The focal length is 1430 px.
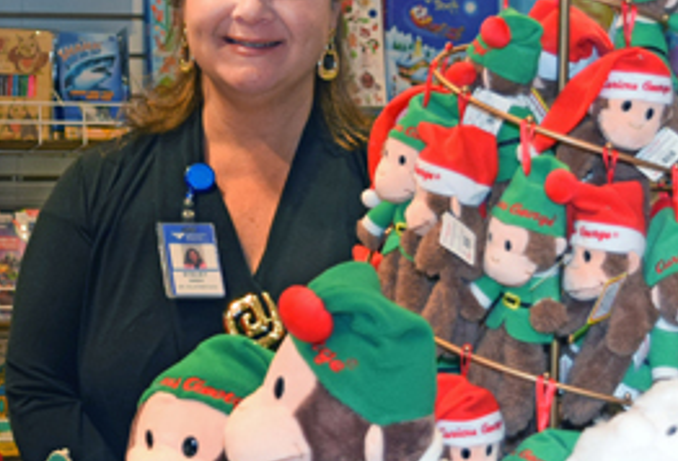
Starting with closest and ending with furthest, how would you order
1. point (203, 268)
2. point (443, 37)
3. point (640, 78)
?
point (640, 78) < point (203, 268) < point (443, 37)

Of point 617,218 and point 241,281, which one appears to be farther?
point 241,281

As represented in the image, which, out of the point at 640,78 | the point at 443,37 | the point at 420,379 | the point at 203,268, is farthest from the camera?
the point at 443,37

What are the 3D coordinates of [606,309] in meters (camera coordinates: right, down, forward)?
(0.27, 0.08, 1.48)

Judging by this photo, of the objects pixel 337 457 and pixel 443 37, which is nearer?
pixel 337 457

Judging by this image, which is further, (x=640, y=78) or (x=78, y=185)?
(x=78, y=185)

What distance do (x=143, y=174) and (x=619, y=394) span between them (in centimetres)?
80

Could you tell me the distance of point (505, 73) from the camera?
1523mm

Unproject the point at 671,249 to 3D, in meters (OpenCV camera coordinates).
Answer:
(0.33, 0.02, 1.47)

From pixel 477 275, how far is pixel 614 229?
0.16 meters

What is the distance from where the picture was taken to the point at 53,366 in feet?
6.54

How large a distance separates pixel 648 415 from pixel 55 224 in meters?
1.09

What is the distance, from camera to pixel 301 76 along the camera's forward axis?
1966 millimetres

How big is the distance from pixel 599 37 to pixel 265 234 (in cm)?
60

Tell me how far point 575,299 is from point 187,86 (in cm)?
79

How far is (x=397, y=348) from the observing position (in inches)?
48.4

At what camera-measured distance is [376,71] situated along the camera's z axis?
3.70 meters

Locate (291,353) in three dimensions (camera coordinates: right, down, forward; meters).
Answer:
(-0.04, 0.11, 1.28)

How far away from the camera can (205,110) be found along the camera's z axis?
6.74 ft

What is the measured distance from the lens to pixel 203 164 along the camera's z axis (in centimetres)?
201

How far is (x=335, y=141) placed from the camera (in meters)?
2.07

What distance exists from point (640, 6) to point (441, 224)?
0.33 metres

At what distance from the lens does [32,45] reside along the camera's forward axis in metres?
3.33
